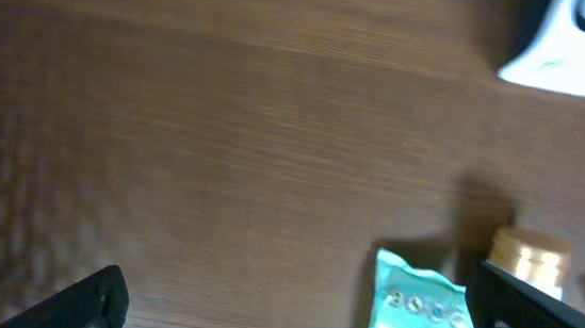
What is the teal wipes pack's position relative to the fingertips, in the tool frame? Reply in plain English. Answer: The teal wipes pack is 92 millimetres right, 152 millimetres down and 108 millimetres forward.
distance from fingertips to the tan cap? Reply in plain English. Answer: 223 millimetres away.
